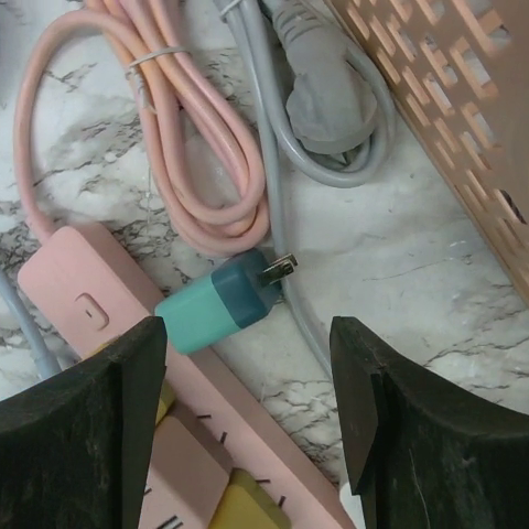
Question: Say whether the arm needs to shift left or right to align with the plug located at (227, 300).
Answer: left

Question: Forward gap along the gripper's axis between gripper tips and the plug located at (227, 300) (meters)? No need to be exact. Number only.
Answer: 0.03

